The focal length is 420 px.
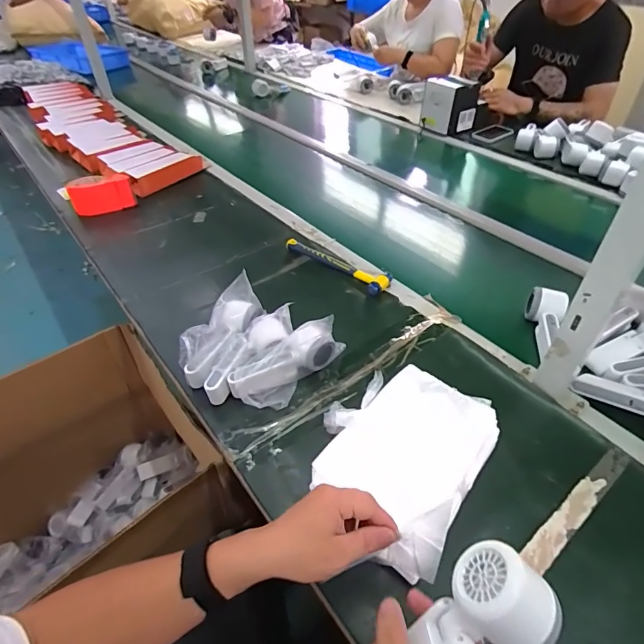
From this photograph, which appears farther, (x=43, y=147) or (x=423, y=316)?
(x=43, y=147)

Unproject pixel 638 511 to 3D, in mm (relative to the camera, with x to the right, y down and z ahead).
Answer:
(370, 221, 491)

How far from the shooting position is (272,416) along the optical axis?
1.959ft

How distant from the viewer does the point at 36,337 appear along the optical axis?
184.7 centimetres

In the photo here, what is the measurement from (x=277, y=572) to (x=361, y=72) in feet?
6.981

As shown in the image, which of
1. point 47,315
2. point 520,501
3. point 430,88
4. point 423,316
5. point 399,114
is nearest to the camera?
point 520,501

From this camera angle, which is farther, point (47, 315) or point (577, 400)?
point (47, 315)

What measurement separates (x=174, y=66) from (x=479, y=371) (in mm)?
2313

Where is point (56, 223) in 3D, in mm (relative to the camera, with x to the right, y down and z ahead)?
(-1473, -547, 2334)

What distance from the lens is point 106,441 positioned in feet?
3.434

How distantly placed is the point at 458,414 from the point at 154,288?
0.594 m

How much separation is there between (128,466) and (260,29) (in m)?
2.384

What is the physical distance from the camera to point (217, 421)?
60.7cm

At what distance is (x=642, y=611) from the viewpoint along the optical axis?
16.78 inches

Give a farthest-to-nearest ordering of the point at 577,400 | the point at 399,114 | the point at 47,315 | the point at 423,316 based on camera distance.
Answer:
the point at 47,315 > the point at 399,114 > the point at 423,316 > the point at 577,400

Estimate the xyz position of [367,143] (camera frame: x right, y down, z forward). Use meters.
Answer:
(0.223, -0.872, 2.057)

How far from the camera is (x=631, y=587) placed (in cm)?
44.1

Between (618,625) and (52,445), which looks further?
(52,445)

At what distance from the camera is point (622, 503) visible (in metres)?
0.497

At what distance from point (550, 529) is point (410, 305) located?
404 millimetres

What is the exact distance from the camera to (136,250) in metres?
0.930

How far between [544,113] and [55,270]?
7.190 ft

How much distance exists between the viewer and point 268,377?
2.062ft
